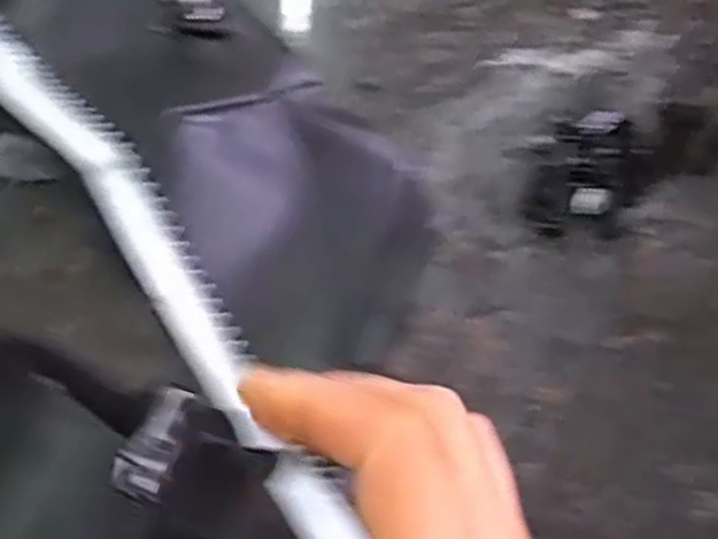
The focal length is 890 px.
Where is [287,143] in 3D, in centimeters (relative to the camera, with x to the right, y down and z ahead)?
(-3.1, -5.7, 41.6)

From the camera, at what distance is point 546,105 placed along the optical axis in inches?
17.22

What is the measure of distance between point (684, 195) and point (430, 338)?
0.140 metres

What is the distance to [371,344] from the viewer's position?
38.5cm

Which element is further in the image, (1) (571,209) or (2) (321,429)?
(1) (571,209)

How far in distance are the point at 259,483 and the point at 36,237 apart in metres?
0.205

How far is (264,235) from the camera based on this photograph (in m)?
0.395

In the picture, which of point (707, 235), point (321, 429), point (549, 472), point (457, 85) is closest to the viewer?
point (321, 429)

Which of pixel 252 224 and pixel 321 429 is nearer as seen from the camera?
pixel 321 429

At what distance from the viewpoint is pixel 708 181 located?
41.3 cm

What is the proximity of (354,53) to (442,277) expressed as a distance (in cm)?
12.6

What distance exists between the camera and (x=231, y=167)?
1.314 feet

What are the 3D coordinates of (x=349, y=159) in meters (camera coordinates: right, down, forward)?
(-0.003, -0.051, 0.421)

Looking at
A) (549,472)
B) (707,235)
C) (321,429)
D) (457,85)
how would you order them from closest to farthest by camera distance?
(321,429), (549,472), (707,235), (457,85)

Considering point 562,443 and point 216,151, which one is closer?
point 562,443

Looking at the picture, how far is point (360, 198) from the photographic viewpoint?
0.413 m

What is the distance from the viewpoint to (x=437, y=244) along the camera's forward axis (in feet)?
1.335

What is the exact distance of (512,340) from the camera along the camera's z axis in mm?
384

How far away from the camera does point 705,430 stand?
0.357m

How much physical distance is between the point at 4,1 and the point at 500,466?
0.330 m

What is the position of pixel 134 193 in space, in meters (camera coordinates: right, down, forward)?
(-0.088, -0.030, 0.375)

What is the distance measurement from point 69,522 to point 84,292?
0.663 feet

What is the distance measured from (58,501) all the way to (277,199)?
0.188m
